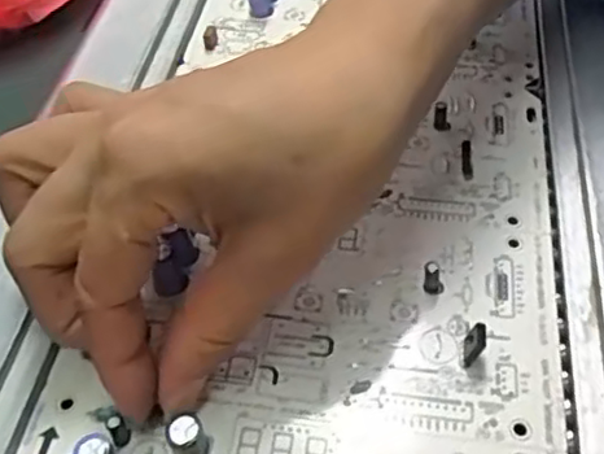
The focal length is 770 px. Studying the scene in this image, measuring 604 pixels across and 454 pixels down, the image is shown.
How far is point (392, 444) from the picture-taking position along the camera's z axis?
234mm

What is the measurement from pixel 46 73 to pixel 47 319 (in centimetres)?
14.3

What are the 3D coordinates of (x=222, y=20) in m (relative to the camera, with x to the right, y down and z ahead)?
(-0.038, -0.098, 0.354)

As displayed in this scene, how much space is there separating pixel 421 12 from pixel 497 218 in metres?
0.094

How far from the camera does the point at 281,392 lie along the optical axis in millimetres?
245

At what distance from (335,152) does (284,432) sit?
0.285 ft

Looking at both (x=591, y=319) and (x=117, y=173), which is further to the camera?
(x=591, y=319)

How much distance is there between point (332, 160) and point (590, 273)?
10.6cm

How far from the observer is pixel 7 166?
227 millimetres

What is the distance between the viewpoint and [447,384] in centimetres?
24.4

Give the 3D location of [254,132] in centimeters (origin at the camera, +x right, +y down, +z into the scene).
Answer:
(-1.2, -2.5, 19.7)

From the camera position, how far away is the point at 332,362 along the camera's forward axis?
0.250 meters

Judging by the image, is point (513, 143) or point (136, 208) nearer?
point (136, 208)

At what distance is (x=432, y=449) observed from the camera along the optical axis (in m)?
0.232

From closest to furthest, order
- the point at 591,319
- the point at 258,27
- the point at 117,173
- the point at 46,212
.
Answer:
the point at 117,173
the point at 46,212
the point at 591,319
the point at 258,27

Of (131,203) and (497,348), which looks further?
(497,348)

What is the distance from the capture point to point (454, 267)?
10.53 inches

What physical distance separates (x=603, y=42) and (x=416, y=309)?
15.4cm

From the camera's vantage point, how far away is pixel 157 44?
13.18 inches

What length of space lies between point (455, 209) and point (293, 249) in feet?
0.302

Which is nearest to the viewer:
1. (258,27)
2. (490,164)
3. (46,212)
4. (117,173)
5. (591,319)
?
(117,173)

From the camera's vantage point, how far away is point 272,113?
199mm

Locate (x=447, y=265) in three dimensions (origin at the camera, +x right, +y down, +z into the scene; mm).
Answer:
(50, 12, 268)
